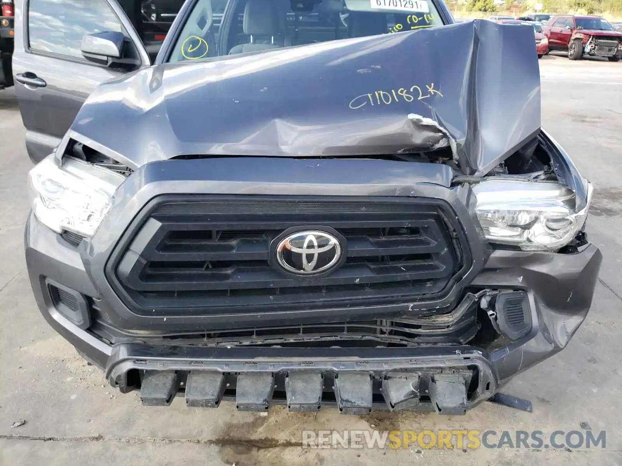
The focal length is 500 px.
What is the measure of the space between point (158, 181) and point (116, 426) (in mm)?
1344

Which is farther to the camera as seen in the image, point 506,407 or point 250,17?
point 250,17

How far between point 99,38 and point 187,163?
182cm

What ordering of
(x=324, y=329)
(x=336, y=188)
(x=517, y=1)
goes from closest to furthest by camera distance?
(x=336, y=188)
(x=324, y=329)
(x=517, y=1)

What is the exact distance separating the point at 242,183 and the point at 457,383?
104 cm

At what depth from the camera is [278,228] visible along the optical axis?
5.41 feet

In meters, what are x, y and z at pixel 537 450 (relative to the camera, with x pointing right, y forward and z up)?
(1.02, 2.25, -0.98)

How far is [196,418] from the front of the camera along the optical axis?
7.75 ft

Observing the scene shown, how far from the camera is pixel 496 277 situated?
1.84m

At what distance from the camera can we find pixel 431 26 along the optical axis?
3051mm

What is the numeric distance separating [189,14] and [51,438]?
242cm

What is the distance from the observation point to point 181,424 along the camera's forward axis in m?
2.33

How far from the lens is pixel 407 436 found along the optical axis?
230 centimetres

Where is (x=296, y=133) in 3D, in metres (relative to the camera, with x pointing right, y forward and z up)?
(-0.05, 1.81, 0.36)

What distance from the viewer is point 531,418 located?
2.42 m

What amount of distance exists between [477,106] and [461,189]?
0.50 m

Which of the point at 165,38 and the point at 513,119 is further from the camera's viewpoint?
the point at 165,38

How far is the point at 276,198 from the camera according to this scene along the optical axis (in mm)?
1607

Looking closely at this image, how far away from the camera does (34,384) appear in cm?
253

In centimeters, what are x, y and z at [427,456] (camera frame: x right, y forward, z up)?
(51, 221, -99)

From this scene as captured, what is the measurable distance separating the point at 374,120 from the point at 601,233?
3.43 meters

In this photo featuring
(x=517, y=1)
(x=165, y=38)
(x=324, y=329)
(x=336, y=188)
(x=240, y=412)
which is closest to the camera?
(x=336, y=188)
